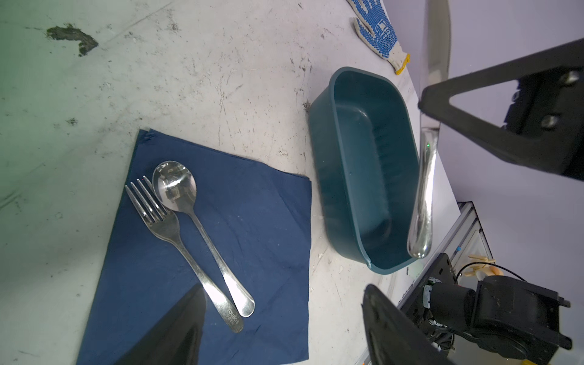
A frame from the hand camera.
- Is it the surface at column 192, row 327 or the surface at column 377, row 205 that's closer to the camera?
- the surface at column 192, row 327
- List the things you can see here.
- A fork, a spoon, a dark blue cloth, a teal bin, a metal utensil, a blue and white glove, black grippers and a white table.
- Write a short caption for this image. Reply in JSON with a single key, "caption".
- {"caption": "A robot sorting cutlery on a worn white table"}
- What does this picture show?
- A robot gripper's view of a worn white table with a fork and spoon on a dark blue cloth, while another gripper holds a metal utensil by a teal bin.
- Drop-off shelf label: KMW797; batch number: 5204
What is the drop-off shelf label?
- The drop-off shelf label is KMW797.
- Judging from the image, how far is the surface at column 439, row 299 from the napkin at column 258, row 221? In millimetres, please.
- 335 millimetres
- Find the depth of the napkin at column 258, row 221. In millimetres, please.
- 236 millimetres
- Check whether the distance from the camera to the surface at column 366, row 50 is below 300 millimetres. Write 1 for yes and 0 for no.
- 0
